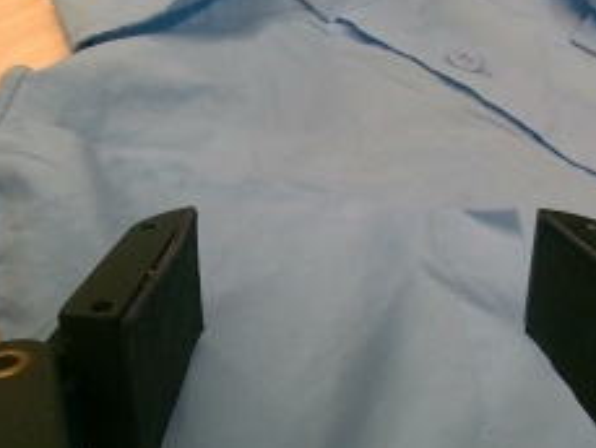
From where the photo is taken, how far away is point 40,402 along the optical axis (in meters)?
0.060

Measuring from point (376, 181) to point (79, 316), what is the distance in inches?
4.32

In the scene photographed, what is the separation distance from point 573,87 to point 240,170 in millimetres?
118

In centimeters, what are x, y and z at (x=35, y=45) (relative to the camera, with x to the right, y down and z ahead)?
(-9.0, -6.1, 19.4)

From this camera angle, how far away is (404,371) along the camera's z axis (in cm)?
12.1

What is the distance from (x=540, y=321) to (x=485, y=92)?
0.364 ft

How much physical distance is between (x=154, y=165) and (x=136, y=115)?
0.065ft

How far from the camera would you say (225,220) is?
13.6cm

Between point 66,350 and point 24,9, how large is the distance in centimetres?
17.9

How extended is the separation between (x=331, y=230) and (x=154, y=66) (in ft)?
0.259

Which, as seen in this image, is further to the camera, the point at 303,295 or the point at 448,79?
the point at 448,79

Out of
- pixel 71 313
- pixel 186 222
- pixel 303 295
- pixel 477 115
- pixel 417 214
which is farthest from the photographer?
pixel 477 115

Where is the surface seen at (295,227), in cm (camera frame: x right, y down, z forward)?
(-0.1, 0.1, 14.3)

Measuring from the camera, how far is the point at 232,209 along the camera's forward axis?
14.0cm

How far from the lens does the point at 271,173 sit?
0.537 feet

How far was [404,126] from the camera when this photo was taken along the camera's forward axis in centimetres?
17.6

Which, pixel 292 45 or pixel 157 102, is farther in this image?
pixel 292 45

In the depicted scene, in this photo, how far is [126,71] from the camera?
0.556ft

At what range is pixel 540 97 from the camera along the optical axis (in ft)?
0.607

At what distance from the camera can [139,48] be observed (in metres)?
0.173

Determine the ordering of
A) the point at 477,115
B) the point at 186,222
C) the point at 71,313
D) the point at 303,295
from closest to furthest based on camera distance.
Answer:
1. the point at 71,313
2. the point at 186,222
3. the point at 303,295
4. the point at 477,115

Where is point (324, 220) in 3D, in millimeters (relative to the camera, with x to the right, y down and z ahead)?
(7, -1, 145)

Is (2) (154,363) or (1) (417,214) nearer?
(2) (154,363)
